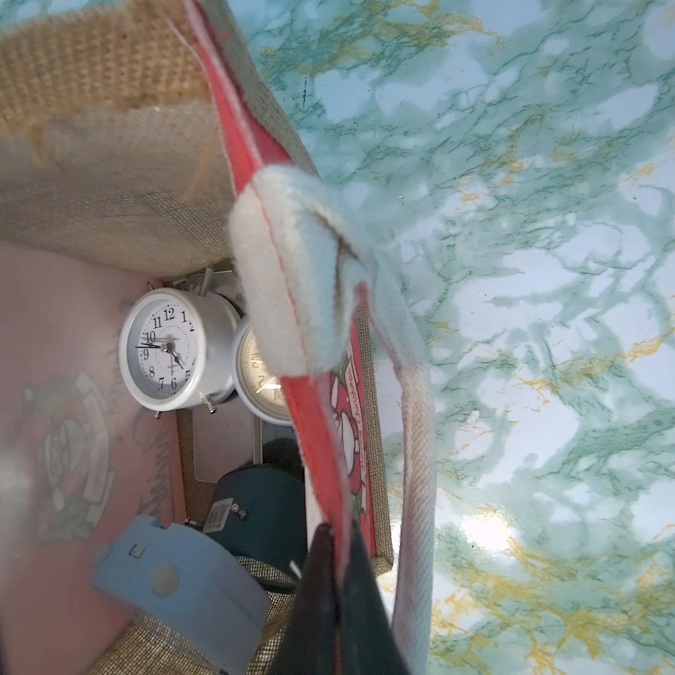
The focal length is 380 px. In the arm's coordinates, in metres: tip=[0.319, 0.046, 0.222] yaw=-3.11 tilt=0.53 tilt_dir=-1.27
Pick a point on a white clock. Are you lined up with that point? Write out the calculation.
White clock: at (179, 329)
Spot straight below the gripper: (360, 413)
Gap right in the picture ≈ -0.128 m
Gap up in the picture ≈ 0.060 m
Picture right, in the arm's axes = (cos(yaw), sin(yaw)) = (cos(-3.11), sin(-3.11)) = (-1.000, -0.032)
Picture up, in the arm's axes = (-sin(yaw), cos(yaw)) = (0.032, -1.000)
Move = gap right × picture right + gap up × picture up = -0.128 × (-1.000, -0.032) + 0.060 × (0.032, -1.000) = (0.130, -0.056) m
New position = tip + move = (0.319, 0.046) + (0.130, -0.056) = (0.449, -0.010) m
Length of the move = √(0.130² + (-0.056)²) = 0.142 m
Lined up (within 0.02 m)? 0.142 ≥ 0.02, so no
